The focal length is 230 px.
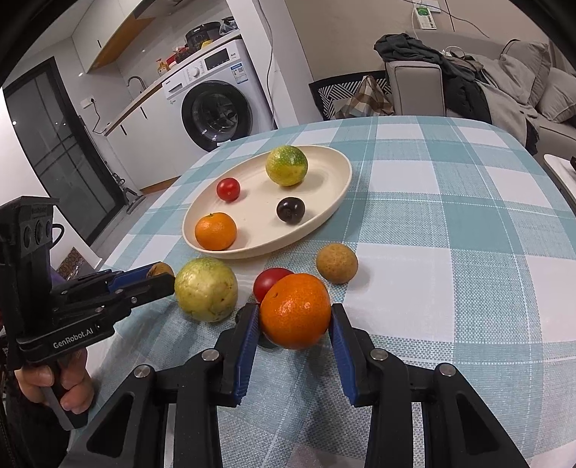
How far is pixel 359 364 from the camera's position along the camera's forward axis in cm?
6.8

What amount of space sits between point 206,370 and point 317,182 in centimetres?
23.1

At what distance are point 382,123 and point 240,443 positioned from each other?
0.47 m

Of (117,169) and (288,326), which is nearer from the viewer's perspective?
(288,326)

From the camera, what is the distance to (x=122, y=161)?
1.95 metres

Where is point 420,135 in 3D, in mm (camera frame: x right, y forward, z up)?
(201, 296, 158)

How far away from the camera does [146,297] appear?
0.15 m

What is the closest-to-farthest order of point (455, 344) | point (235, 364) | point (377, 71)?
point (235, 364)
point (455, 344)
point (377, 71)

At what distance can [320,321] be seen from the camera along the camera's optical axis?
100mm

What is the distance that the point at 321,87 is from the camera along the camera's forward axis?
139.1cm

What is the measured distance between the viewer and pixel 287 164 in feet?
0.79

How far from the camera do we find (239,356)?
0.07 metres

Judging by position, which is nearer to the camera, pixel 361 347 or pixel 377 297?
pixel 361 347

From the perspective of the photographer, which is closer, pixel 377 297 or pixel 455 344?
pixel 455 344

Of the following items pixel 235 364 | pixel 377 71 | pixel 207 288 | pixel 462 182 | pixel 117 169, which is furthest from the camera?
pixel 117 169

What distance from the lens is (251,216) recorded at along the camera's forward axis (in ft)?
0.83

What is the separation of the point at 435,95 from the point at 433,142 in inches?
24.85

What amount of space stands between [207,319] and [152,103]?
1877 millimetres

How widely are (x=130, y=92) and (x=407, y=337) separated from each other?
3026 millimetres

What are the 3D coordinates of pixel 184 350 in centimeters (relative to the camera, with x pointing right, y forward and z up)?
(-8.4, 15.6, -9.1)

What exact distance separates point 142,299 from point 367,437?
0.18m

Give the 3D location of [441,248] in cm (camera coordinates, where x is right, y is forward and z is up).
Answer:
(11.7, 14.9, -0.8)

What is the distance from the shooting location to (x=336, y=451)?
0.255 feet
